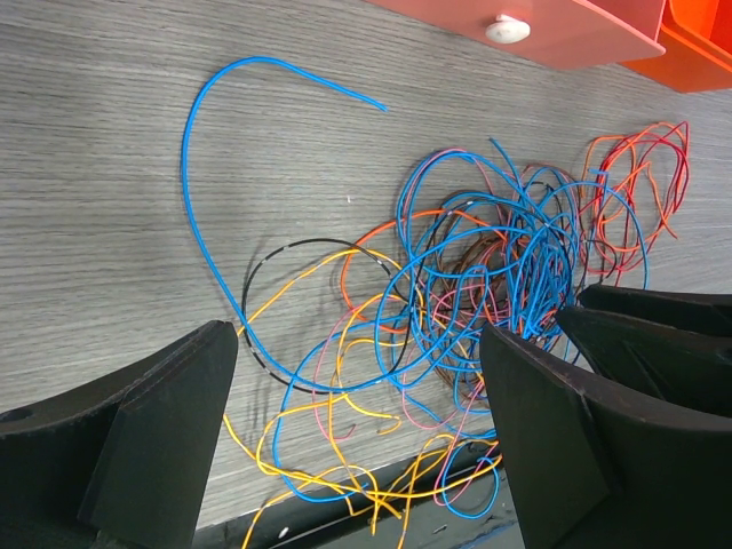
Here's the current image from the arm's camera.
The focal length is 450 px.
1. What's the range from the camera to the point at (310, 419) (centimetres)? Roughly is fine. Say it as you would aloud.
twenty-six centimetres
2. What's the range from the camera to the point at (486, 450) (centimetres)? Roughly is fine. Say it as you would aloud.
thirty-six centimetres
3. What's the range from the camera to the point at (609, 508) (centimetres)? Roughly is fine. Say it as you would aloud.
seven centimetres
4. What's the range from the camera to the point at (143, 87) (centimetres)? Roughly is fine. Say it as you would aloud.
eighteen centimetres
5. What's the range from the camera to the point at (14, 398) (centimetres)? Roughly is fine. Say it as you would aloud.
eighteen centimetres
